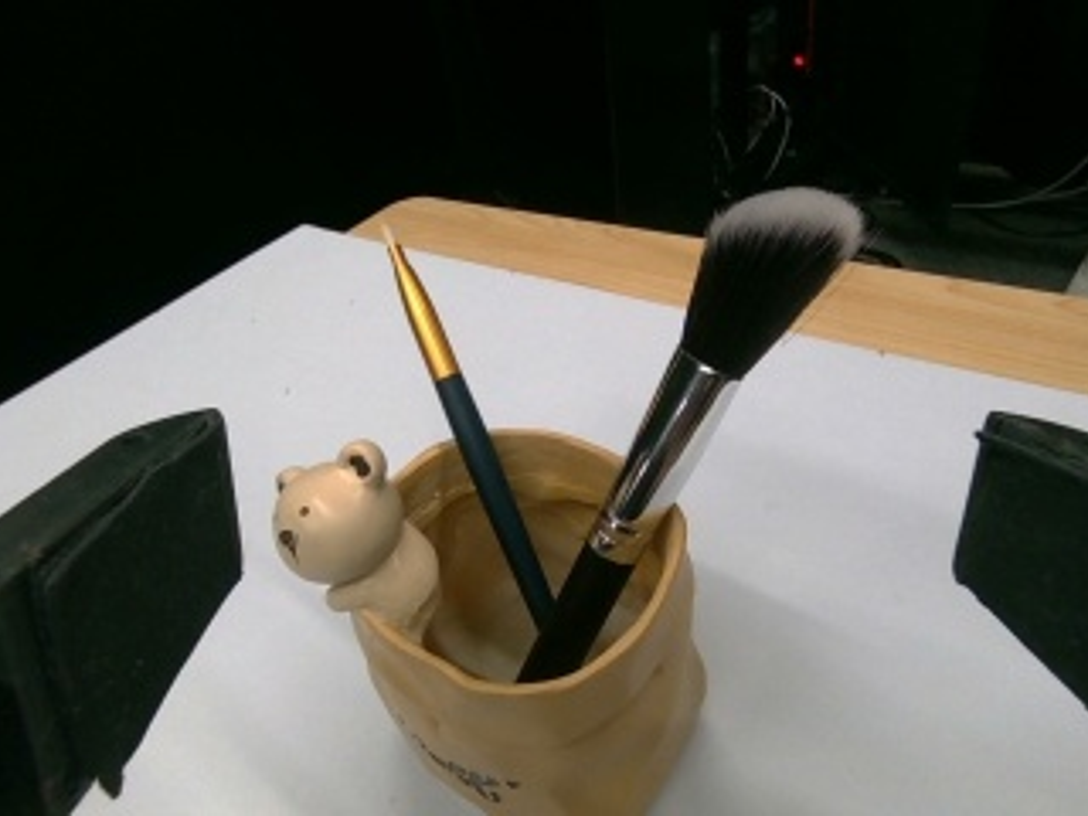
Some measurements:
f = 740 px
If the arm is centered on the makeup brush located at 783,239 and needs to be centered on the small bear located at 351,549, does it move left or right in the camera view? left
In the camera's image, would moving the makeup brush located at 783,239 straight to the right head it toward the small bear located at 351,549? no
